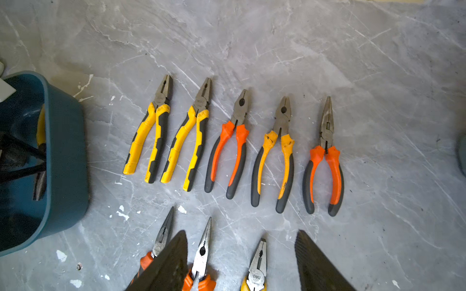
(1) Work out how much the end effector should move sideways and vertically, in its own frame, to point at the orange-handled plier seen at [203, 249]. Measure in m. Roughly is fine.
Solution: Left: 0.05 m; down: 0.14 m
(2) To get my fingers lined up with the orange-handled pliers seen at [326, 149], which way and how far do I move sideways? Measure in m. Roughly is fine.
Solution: Right: 0.13 m
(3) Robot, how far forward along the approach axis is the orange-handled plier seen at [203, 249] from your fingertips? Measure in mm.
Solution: 86 mm
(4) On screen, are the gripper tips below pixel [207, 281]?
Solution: No
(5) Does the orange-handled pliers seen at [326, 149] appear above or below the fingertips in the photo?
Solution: Above
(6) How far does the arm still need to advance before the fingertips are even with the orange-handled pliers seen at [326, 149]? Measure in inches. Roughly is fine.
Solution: 6 in
